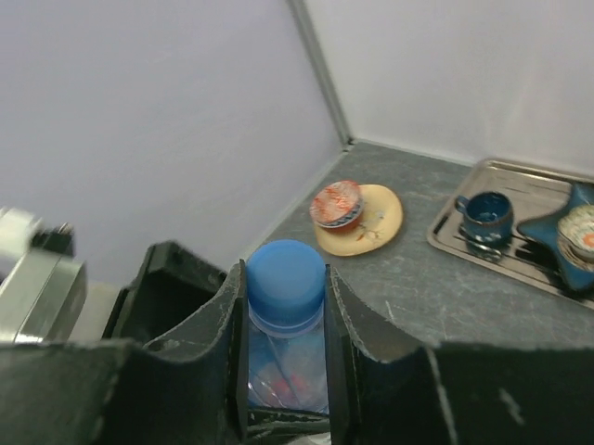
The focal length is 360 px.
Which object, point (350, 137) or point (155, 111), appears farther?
point (350, 137)

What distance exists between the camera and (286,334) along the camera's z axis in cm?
14.3

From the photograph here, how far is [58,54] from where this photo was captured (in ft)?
1.864

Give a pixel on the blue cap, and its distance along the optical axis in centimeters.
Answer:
(286, 276), 13.9 centimeters

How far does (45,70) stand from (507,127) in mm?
821

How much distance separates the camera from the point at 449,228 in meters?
0.715

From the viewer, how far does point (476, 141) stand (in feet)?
2.545

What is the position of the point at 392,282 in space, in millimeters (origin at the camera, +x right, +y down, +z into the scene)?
(185, 113, 693)

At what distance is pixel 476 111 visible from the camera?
2.374 ft

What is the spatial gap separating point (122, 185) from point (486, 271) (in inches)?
27.29

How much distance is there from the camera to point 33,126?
1.894 ft

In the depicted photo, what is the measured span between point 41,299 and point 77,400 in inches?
5.55

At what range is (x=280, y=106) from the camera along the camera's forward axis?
887 millimetres

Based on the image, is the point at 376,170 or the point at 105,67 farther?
the point at 376,170

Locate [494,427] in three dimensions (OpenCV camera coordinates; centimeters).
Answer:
(1.6, 1.7, 2.9)

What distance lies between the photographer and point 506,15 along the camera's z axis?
1.850 ft

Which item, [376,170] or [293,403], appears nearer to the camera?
[293,403]
